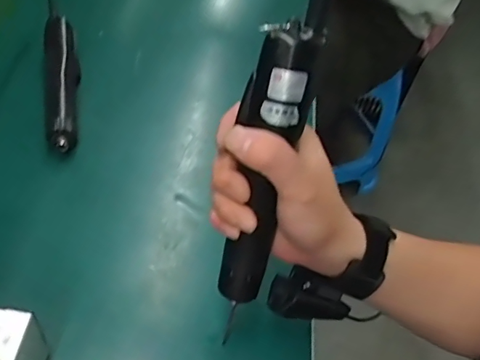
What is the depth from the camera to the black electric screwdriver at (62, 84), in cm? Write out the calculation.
Edges: (62, 15), (61, 154)
Actual size parallel to the image plane ~ 16.9 cm
Size in pixels = sqrt((62 - 61)**2 + (154 - 15)**2) = 139 px
Focal length ~ 470 px
Distance from the camera = focal length * actual size / size in pixels = 470 * 16.9 / 139 = 57.1 cm
